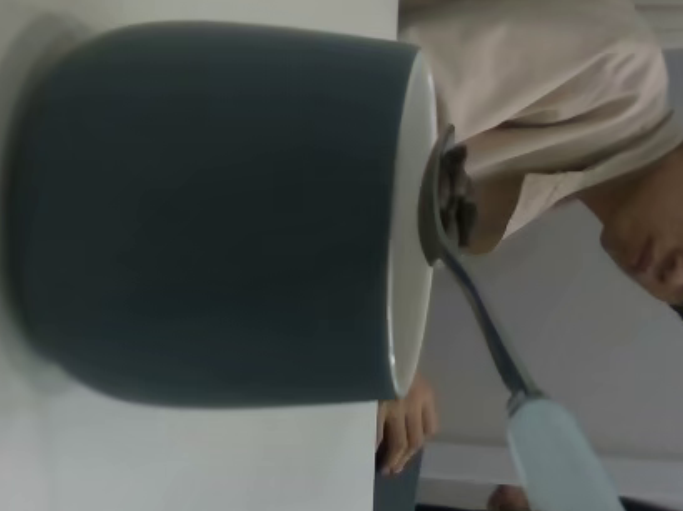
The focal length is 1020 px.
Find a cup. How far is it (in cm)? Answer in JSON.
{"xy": [210, 232], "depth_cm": 22.3}
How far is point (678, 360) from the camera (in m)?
1.389
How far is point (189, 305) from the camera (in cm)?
22.6
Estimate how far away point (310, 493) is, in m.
0.580
